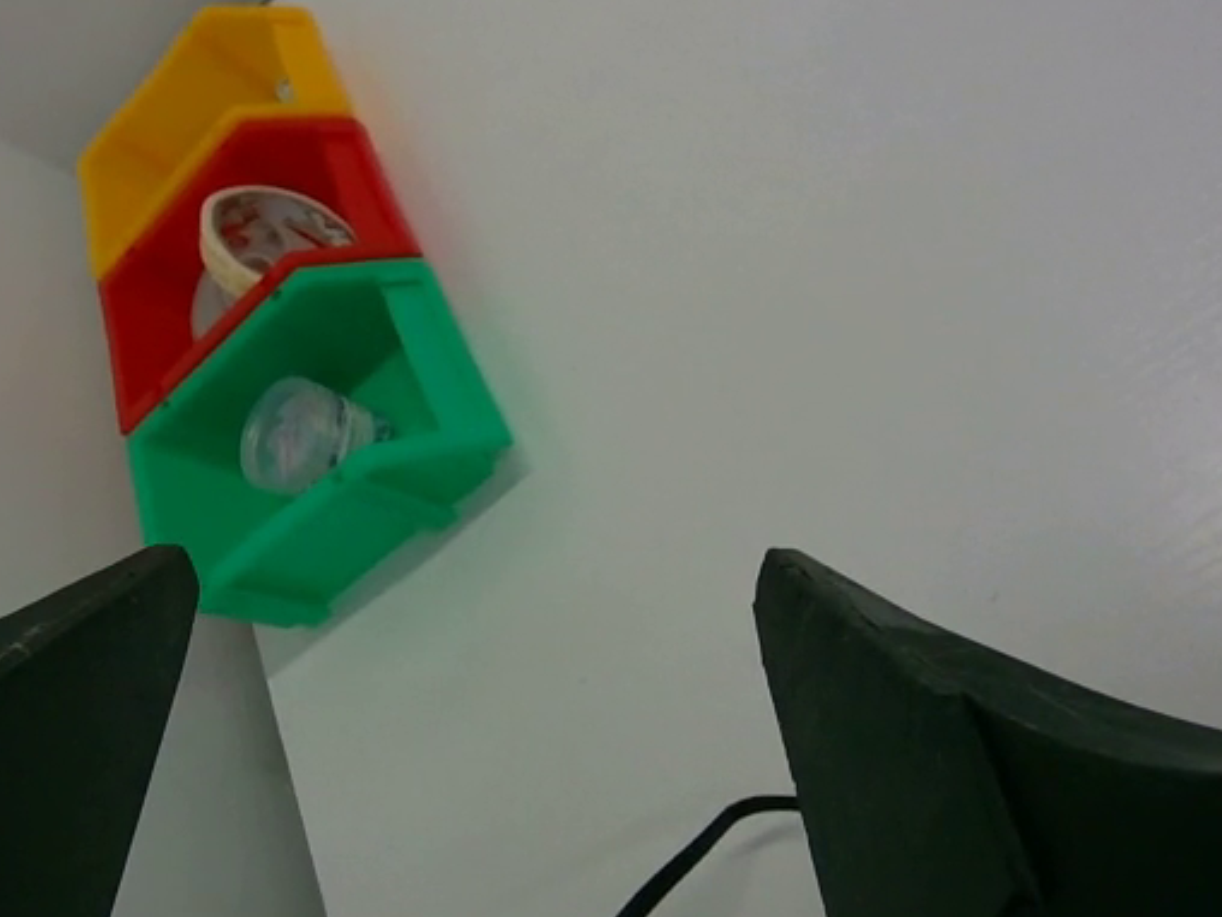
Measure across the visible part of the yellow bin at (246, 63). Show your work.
Physical size ≈ 18.3 cm
Edge pixels: (83, 189), (319, 31)
Apparent size = √((319 − 83)² + (189 − 31)²) = 284 px
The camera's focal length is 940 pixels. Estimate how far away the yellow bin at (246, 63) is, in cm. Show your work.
Distance = focal length × physical size ÷ apparent size = 940 × 18.3 ÷ 284 = 60.6 cm
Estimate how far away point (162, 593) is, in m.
0.138
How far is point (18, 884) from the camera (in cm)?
9.8
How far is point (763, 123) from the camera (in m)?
0.398
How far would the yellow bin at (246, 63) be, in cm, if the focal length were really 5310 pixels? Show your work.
Distance = focal length × physical size ÷ apparent size = 5310 × 18.3 ÷ 284 = 342.2 cm
